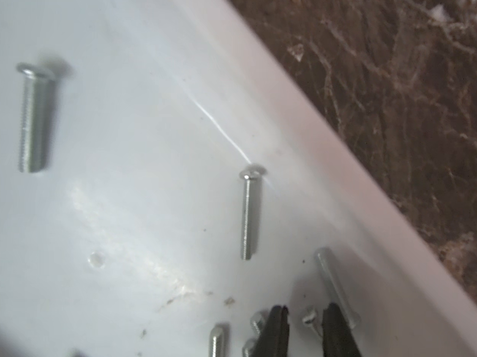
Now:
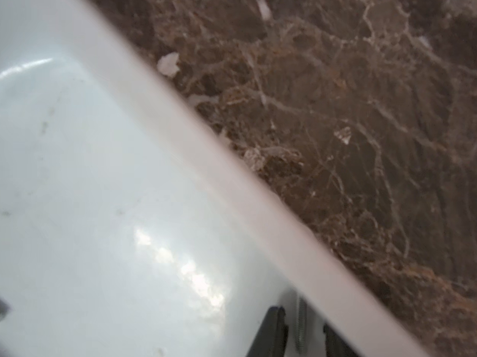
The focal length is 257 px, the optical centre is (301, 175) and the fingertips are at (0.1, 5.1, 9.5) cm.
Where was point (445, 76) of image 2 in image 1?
[393, 6]
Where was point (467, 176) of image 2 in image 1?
[406, 103]
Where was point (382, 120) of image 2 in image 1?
[333, 41]
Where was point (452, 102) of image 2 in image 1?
[397, 31]
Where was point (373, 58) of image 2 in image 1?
out of view
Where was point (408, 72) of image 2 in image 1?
out of view
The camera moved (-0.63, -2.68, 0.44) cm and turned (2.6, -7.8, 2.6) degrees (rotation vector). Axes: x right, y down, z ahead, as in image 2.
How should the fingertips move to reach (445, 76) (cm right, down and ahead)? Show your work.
Same point in image 1: (393, 6)
Lens distortion: small
Corrected for the turn = (393, 6) rotated by (-2.6, 7.8, -2.6) degrees = (423, 8)
Parallax in y = 8 − 76 = -68 px
Pixels from centre = 8 − 175 = -167 px
Depth = (focal length × move down − pixels from centre × move ahead) ÷ parallax = (257 × (-2.68) − (-167) × 0.44) ÷ (-68) = (-688.76 − (-73.48)) ÷ (-68) = -615.28 ÷ (-68) = 9.0 cm
Right of the camera ≈ 5.1 cm
Down from the camera ≈ -3.3 cm
From the fingertips = (right, down, depth) − fingertips = (5.1, -3.3, 9.0) − (0.1, 5.1, 9.5) = (5.0, -8.4, -0.5) cm
Between the fingers? no
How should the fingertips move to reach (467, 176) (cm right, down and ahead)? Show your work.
Same point in image 1: (406, 103)
Lens distortion: small
Corrected for the turn = (406, 103) rotated by (-2.6, 7.8, -2.6) degrees = (444, 105)
Parallax in y = 105 − 176 = -71 px
Pixels from centre = 105 − 175 = -70 px
Depth = (focal length × move down − pixels from centre × move ahead) ÷ parallax = (257 × (-2.68) − (-70) × 0.44) ÷ (-71) = (-688.76 − (-30.8)) ÷ (-71) = -657.96 ÷ (-71) = 9.3 cm
Right of the camera = (x − centre x) × depth ÷ focal length = (467 − 301) × 9.3 ÷ 257 = 6.0 cm
Down from the camera = (y − centre y) × depth ÷ focal length = (176 − 175) × 9.3 ÷ 257 = 0.0 cm
From the fingertips = (right, down, depth) − fingertips = (6.0, 0.0, 9.3) − (0.1, 5.1, 9.5) = (5.9, -5.1, -0.2) cm
Between the fingers? no
